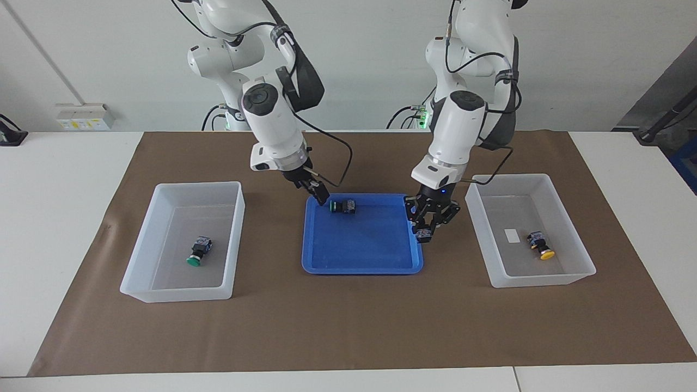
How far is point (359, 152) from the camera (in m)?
1.188
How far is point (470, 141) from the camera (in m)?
0.669
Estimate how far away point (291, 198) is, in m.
1.062
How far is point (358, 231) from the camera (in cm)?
99.5
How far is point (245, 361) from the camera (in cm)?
78.6
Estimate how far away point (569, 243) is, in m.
0.929
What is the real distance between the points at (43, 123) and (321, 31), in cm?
169.8
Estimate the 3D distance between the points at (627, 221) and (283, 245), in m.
1.065
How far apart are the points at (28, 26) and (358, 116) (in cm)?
160.9
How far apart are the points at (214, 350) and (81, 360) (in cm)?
30.2
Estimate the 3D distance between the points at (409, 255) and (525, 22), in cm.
135.3
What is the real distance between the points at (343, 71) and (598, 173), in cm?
122.1
